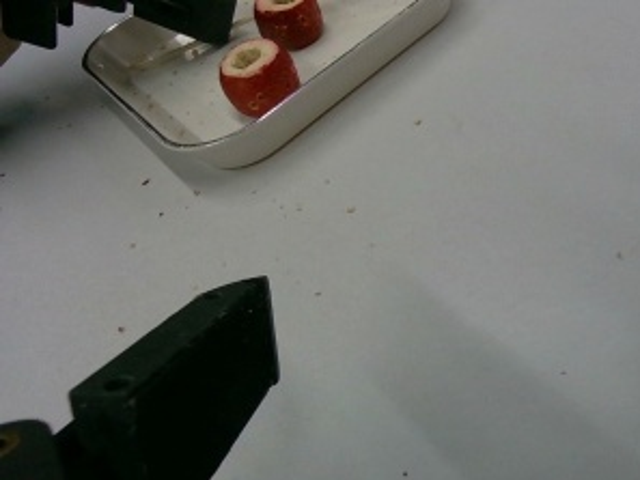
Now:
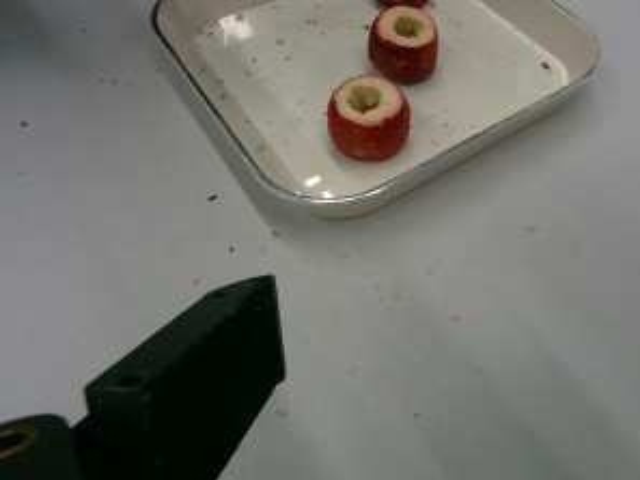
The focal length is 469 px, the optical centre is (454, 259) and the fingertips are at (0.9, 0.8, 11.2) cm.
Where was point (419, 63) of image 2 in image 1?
[300, 23]
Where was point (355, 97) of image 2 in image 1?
[239, 60]
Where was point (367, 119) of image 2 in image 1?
[247, 71]
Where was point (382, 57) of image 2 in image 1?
[268, 28]
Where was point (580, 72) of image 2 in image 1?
out of view
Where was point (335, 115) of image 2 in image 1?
[222, 78]
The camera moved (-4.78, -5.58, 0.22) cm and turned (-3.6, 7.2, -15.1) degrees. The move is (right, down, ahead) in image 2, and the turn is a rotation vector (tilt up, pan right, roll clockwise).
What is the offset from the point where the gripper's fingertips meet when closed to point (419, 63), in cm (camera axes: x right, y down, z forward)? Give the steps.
Same point in image 1: (300, 23)
Lens distortion: small
Without the rotation = (300, 23) rotated by (3.6, -7.2, 15.1) degrees = (303, -69)
Shift in y = -69 - 63 = -132 px
Pixels from centre = -69 - 259 = -328 px
Depth = (focal length * move down - pixels from centre * move ahead) / shift = (469 * (-5.58) - (-328) * 0.22) / (-132) = (-2617.02 - (-72.16)) / (-132) = -2544.86 / (-132) = 19.3 cm
Right of the camera = (x - centre x) * depth / focal length = (419 - 454) * 19.3 / 469 = -1.4 cm
Down from the camera = (y - centre y) * depth / focal length = (63 - 259) * 19.3 / 469 = -8.1 cm
From the fingertips = (right, down, depth) - fingertips = (-1.4, -8.1, 19.3) - (0.9, 0.8, 11.2) = (-2.3, -8.9, 8.1) cm
Between the fingers? no
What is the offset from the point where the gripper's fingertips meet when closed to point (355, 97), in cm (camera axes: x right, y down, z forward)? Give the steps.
Same point in image 1: (239, 60)
Lens distortion: small
Without the rotation = (239, 60) rotated by (3.6, -7.2, 15.1) degrees = (226, -52)
Shift in y = -52 - 97 = -149 px
Pixels from centre = -52 - 259 = -311 px
Depth = (focal length * move down - pixels from centre * move ahead) / shift = (469 * (-5.58) - (-311) * 0.22) / (-149) = (-2617.02 - (-68.42)) / (-149) = -2548.6 / (-149) = 17.1 cm
Right of the camera = (x - centre x) * depth / focal length = (355 - 454) * 17.1 / 469 = -3.6 cm
Down from the camera = (y - centre y) * depth / focal length = (97 - 259) * 17.1 / 469 = -5.9 cm
From the fingertips = (right, down, depth) - fingertips = (-3.6, -5.9, 17.1) - (0.9, 0.8, 11.2) = (-4.5, -6.7, 5.9) cm
Between the fingers? no
